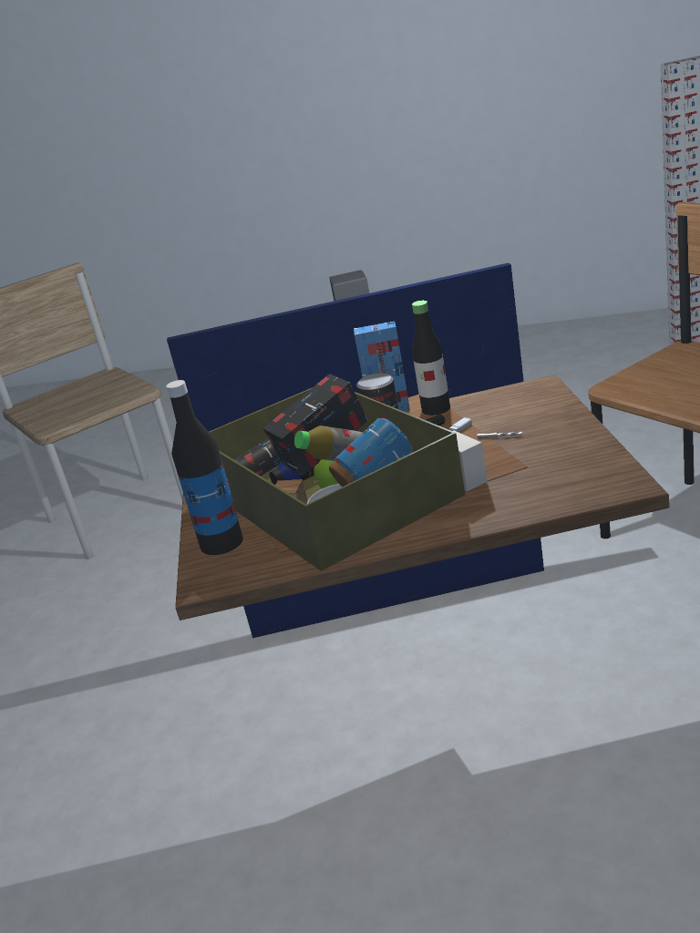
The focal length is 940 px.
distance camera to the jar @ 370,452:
1.6 m
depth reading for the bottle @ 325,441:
1.6 m
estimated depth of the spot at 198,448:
1.5 m
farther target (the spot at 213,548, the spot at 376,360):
the spot at 376,360
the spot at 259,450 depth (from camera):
1.7 m
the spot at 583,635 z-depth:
2.3 m
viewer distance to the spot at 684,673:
2.1 m
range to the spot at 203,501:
1.5 m
